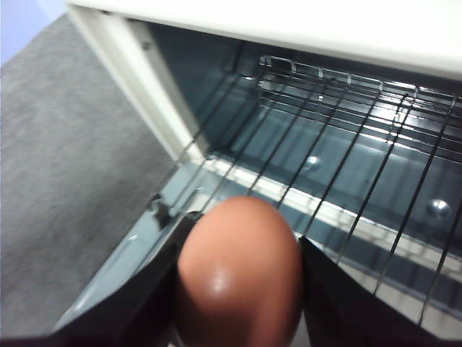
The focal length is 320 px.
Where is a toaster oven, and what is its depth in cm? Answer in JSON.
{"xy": [343, 136], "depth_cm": 29.0}
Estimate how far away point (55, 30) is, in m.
0.585
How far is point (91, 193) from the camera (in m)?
0.359
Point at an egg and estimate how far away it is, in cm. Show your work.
Pixel: (238, 293)
Endpoints: (178, 271), (301, 271)
Apparent size = 301 - 178 = 123 px
Actual size ≈ 3.7 cm
Depth = focal length × actual size / apparent size = 320 × 3.7 / 123 = 9.6 cm
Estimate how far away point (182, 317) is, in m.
0.093
